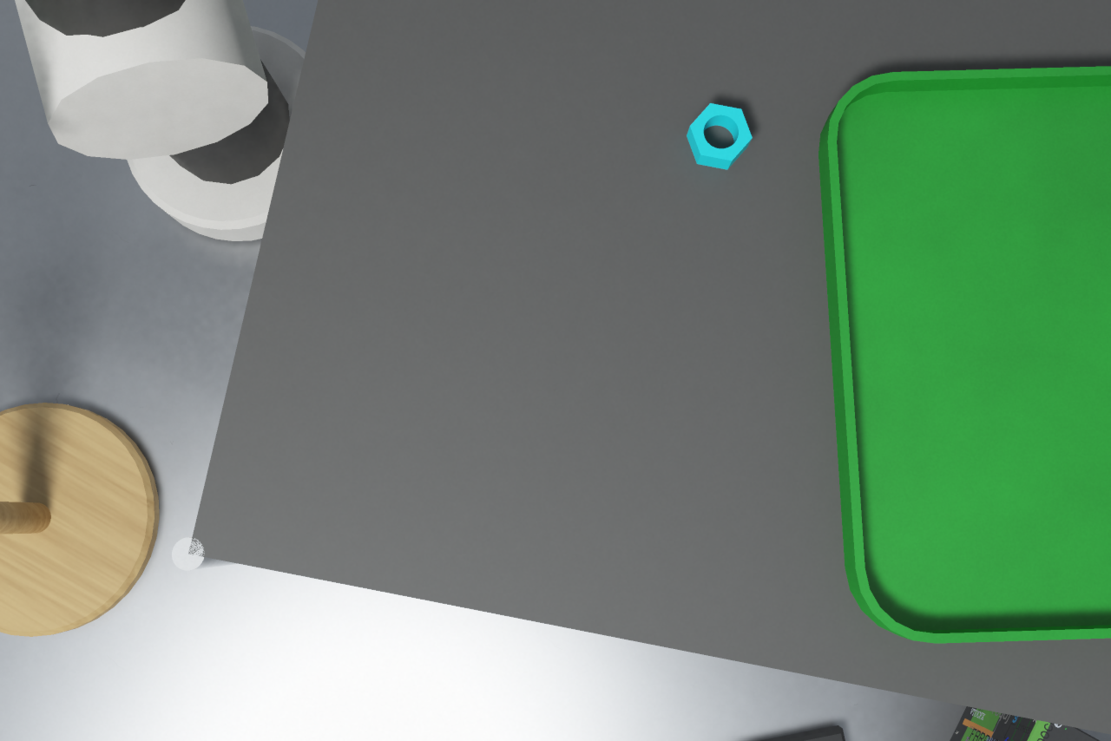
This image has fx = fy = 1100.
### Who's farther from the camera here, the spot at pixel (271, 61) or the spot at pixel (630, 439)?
the spot at pixel (271, 61)

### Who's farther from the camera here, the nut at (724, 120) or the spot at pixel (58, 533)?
the spot at pixel (58, 533)

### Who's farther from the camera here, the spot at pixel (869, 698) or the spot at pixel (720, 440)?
the spot at pixel (869, 698)

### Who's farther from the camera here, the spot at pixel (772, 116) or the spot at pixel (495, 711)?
the spot at pixel (495, 711)

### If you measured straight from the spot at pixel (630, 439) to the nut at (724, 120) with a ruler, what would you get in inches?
approximately 4.7 inches

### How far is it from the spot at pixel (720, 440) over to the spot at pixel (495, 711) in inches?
approximately 12.8 inches

